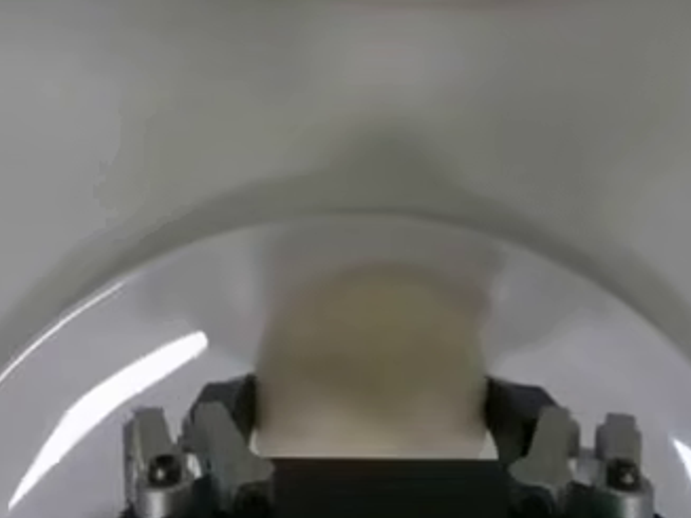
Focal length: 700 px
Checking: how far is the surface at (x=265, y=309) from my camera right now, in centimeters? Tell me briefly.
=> Depth: 24 cm.
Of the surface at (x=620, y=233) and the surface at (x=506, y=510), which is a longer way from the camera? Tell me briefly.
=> The surface at (x=620, y=233) is more distant.
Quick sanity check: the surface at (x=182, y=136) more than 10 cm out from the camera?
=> Yep
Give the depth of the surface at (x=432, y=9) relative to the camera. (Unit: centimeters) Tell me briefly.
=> Close to 28 cm.
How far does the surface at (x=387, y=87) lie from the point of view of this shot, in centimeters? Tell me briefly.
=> That's 27 cm.
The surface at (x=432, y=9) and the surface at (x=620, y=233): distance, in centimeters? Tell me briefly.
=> About 11 cm apart.
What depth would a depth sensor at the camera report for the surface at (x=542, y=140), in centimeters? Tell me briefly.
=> That's 27 cm.
